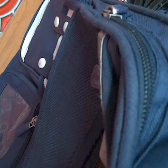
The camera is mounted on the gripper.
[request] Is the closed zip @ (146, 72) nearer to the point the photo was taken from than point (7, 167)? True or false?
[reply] true
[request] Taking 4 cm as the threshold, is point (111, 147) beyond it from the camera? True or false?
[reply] true
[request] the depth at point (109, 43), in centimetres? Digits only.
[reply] 11.2
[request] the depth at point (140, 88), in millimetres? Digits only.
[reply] 93
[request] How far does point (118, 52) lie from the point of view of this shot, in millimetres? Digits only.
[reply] 105
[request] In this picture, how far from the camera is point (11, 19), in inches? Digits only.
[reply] 20.6
